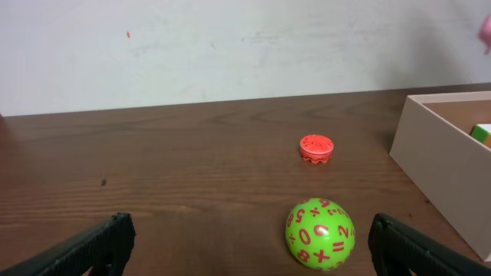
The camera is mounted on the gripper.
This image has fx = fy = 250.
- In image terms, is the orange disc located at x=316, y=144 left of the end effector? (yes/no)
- no
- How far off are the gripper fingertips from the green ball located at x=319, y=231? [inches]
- 5.6 inches
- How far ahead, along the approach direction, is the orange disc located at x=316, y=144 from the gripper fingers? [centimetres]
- 27.7 centimetres
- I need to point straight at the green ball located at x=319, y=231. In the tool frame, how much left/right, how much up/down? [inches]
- right 2.5 inches, down 3.7 inches
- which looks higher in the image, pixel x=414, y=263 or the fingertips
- the fingertips
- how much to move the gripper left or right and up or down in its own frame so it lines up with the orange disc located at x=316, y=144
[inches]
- right 4.2 inches, down 4.3 inches
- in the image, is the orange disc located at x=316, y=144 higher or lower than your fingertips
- higher
